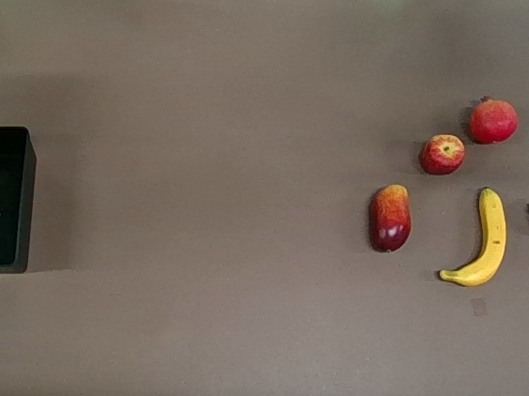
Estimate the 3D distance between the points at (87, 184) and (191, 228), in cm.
20.6
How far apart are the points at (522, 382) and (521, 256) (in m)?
0.213
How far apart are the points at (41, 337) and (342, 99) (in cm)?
70.1
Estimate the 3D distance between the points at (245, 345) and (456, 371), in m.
0.348
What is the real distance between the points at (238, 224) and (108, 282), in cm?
25.0
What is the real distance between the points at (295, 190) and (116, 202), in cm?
32.4
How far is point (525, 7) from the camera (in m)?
1.235
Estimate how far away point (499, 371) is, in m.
1.011
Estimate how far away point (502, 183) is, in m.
1.117
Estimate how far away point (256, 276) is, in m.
1.062
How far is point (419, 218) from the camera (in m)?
1.093
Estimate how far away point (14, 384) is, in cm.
100.4
